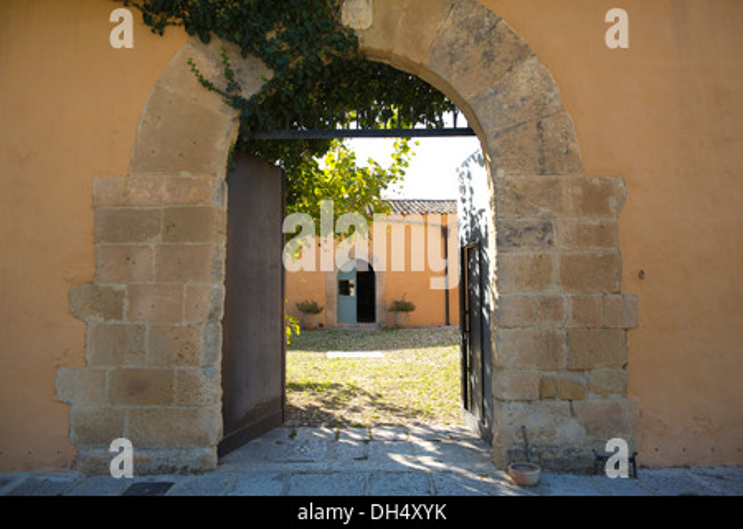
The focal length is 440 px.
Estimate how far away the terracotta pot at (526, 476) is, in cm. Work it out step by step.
Edges: (508, 474), (541, 474)
Physical span ≈ 19.3 cm
Span in pixels = 541 − 508 = 33 px
Depth = focal length × physical span / span in pixels = 440 × 19.3 / 33 = 257.3 cm
